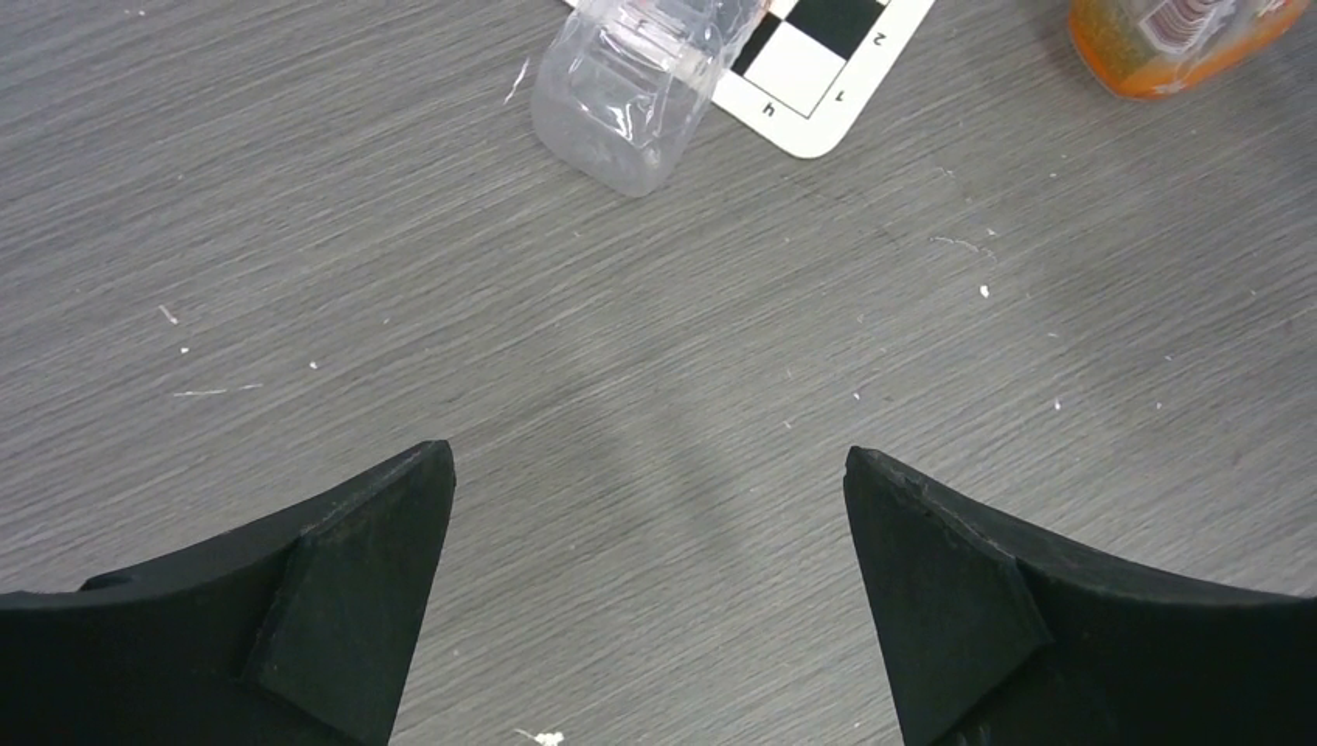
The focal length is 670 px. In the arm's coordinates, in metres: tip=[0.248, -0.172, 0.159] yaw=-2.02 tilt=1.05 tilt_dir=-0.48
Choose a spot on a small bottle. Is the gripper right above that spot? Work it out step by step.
Small bottle: at (642, 53)
Spot straight below the gripper: (630, 476)
Offset right in the image ≈ 0.001 m
Offset up in the image ≈ 0.157 m
Image right, in the arm's axes = (cos(yaw), sin(yaw)) = (cos(-2.02), sin(-2.02)) = (-0.434, -0.901)
Image up, in the arm's axes = (-sin(yaw), cos(yaw)) = (0.901, -0.434)
Move = offset right × image right + offset up × image up = 0.001 × (-0.434, -0.901) + 0.157 × (0.901, -0.434) = (0.141, -0.069) m
Goal = tip + move = (0.248, -0.172) + (0.141, -0.069) = (0.389, -0.241) m
Length of the move = √(0.141² + (-0.069)²) = 0.157 m
Lined up (within 0.02 m)? 0.157 ≥ 0.02, so no
